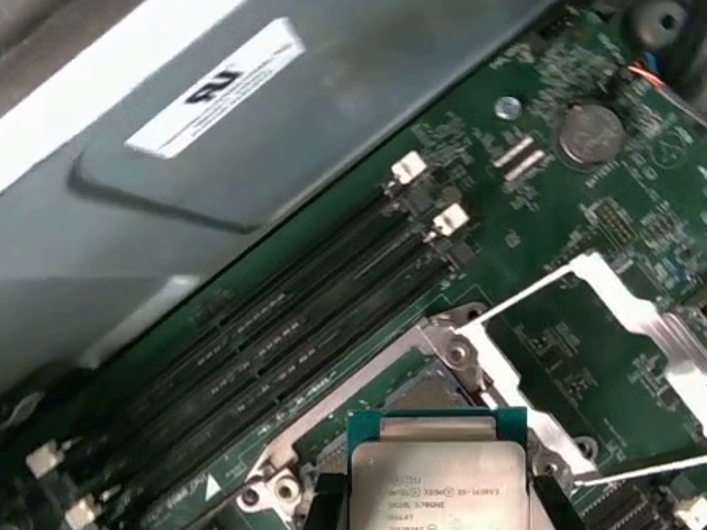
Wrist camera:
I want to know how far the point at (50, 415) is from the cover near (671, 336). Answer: ~192 mm
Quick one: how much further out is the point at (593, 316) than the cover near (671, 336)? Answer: ~57 mm
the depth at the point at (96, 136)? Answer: ~87 mm
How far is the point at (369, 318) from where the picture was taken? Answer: ~202 mm
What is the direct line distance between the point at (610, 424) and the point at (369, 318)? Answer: ~86 mm
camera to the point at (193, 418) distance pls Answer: ~209 mm
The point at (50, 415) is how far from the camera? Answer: ~213 mm
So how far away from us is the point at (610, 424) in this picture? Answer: ~198 mm
